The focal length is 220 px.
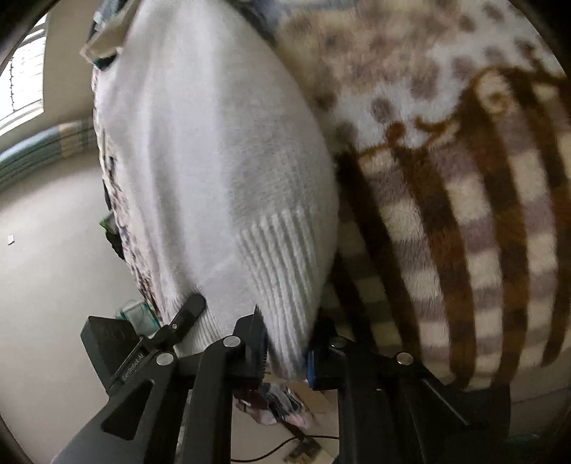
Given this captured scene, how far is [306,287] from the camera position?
0.079 metres

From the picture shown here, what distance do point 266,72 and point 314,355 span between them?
11.1cm

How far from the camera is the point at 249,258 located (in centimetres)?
8.0

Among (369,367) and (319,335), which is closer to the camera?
(369,367)

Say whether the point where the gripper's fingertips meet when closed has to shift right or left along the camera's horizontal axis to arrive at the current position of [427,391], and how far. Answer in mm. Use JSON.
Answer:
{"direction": "right", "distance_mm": 51}

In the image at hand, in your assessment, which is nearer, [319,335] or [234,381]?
[234,381]

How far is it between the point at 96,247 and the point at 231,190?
83.79 inches

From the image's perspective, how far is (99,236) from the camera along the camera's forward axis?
4.793 ft

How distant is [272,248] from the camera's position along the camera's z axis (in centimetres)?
7.7

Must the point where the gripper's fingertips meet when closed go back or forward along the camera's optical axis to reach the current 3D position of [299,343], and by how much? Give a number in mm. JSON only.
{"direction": "back", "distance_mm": 48}

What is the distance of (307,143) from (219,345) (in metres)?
0.080

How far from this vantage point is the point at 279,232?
7.5 centimetres

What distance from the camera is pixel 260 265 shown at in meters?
0.079

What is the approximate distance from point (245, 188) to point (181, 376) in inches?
2.84

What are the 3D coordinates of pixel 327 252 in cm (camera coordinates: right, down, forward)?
(1.7, 0.4, 8.2)

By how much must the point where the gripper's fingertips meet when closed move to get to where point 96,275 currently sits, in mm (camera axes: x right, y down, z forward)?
(-1620, 249, 1243)

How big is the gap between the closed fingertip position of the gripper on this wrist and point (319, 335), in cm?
4.8

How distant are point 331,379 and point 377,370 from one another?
0.055 ft

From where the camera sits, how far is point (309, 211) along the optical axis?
74 millimetres

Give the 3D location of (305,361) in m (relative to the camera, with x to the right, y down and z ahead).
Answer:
(0.010, 0.050, 0.082)

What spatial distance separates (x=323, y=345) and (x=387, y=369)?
0.090ft

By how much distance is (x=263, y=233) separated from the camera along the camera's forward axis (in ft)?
0.248

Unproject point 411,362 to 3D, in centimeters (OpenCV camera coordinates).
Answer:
(4.8, 4.5, 6.3)

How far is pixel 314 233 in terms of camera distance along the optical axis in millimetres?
76
